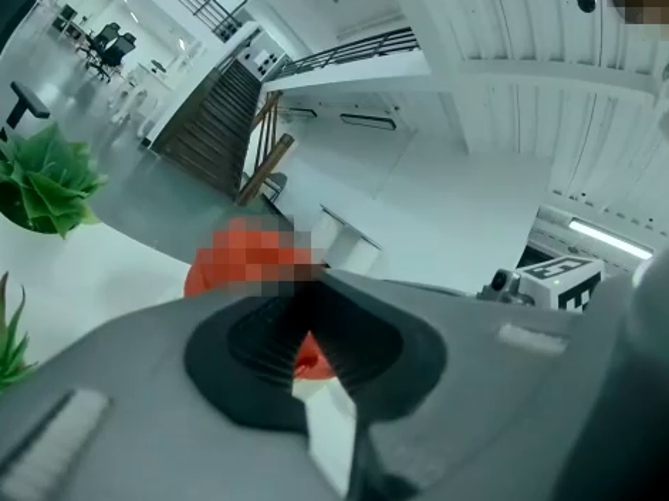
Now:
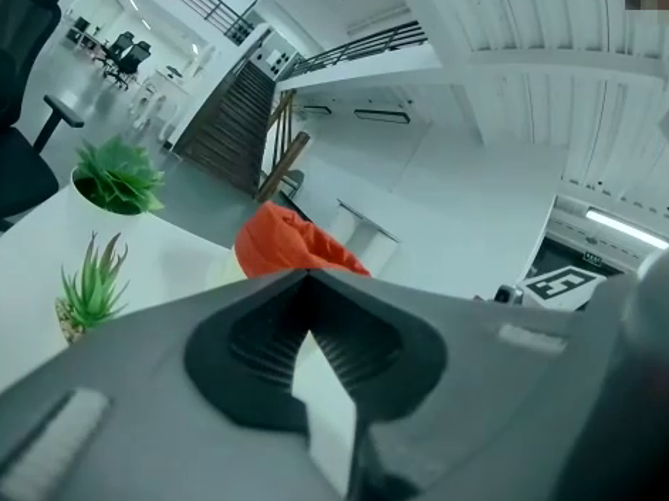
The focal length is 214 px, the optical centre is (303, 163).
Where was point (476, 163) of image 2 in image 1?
[461, 172]
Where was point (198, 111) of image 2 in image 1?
[179, 108]
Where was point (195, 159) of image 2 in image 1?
[174, 158]
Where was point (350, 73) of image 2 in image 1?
[337, 76]
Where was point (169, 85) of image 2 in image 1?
[151, 80]
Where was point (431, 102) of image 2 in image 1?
[417, 110]
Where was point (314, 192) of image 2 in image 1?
[297, 196]
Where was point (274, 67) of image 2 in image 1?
[262, 67]
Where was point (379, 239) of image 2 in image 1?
[362, 246]
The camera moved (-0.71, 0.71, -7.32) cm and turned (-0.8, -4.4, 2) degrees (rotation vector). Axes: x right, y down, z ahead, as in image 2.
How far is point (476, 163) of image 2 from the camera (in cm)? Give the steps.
In image 1: (461, 172)
Lens distortion: too large to triangulate
Depth by eye ≈ 218.3 cm
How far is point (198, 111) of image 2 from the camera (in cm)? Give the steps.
In image 1: (179, 108)
Lens distortion: too large to triangulate
Depth by eye ≈ 241.2 cm
